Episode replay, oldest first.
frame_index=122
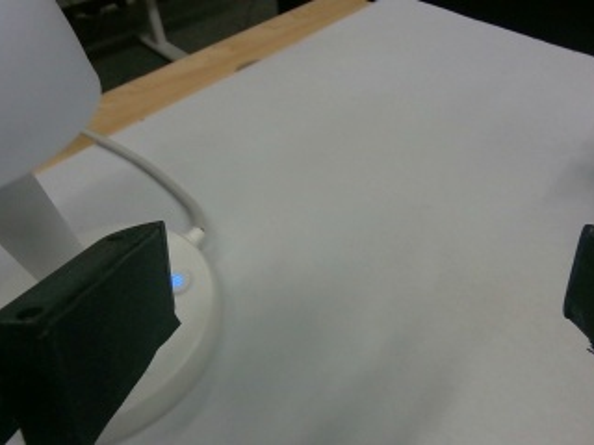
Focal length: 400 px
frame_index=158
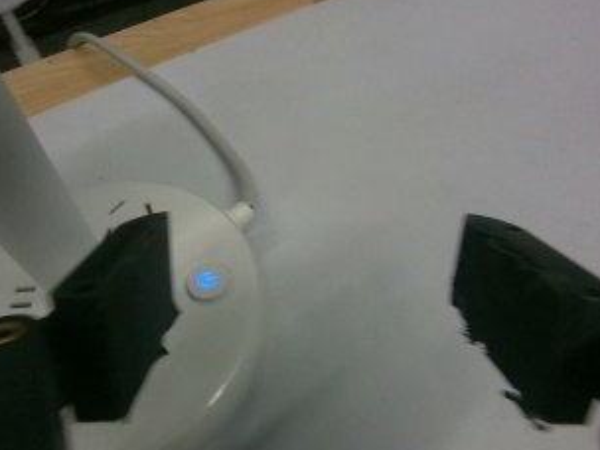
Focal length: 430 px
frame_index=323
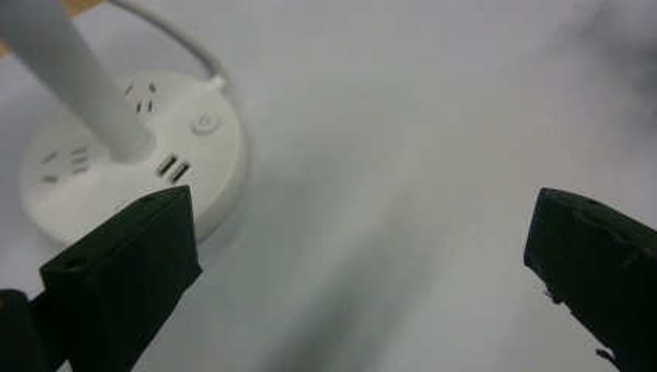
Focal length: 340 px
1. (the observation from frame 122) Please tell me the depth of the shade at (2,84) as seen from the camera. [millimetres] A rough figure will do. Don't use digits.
one hundred two millimetres
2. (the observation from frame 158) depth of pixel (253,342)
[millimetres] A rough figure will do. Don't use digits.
one hundred forty-two millimetres
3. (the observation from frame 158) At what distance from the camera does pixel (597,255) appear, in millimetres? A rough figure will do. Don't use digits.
two hundred millimetres
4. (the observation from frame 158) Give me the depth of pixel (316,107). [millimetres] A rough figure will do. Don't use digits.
two hundred fifty-nine millimetres
